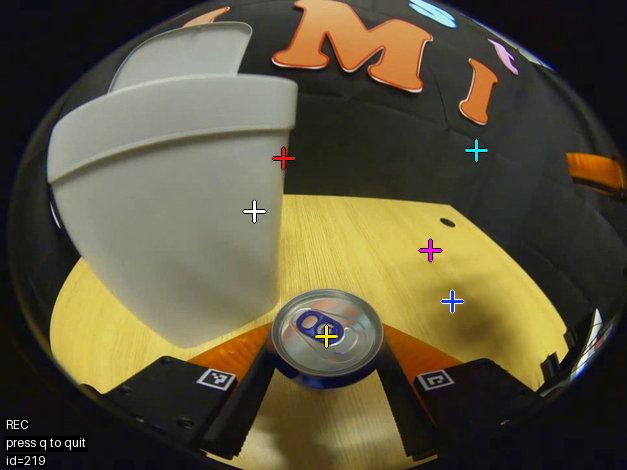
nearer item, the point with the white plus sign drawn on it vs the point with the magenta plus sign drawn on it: The point with the white plus sign drawn on it.
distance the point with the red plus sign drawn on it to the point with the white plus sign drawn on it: 6.0cm.
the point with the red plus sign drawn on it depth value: 17.4cm.
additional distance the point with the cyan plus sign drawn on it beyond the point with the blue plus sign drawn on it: 20.2cm.
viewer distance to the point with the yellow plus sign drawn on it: 10.2cm.
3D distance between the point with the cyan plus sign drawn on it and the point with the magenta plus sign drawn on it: 49.3cm.
